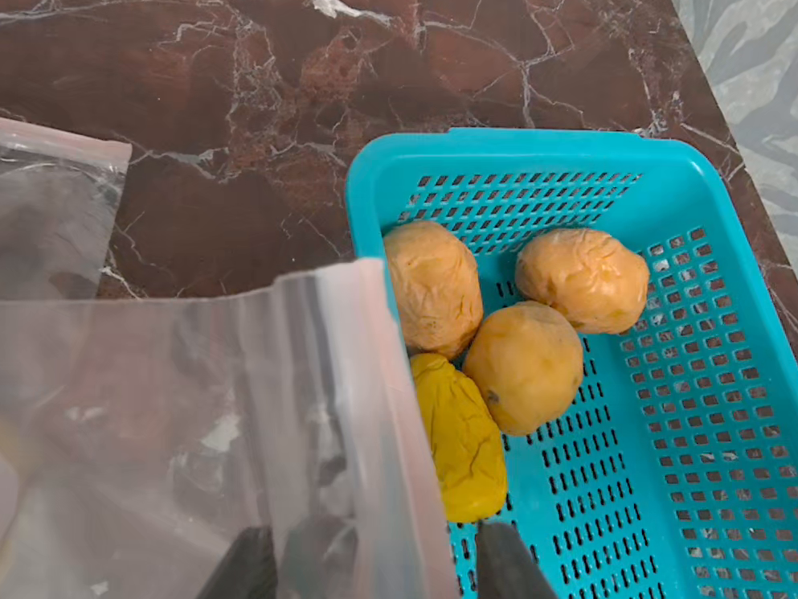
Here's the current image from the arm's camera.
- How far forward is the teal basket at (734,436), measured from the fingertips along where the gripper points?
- Roughly 18.2 centimeters
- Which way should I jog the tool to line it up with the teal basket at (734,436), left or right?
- Right
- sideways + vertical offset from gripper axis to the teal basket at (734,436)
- Right by 21.9 centimeters; down by 15.7 centimeters
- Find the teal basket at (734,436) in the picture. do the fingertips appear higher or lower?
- Lower
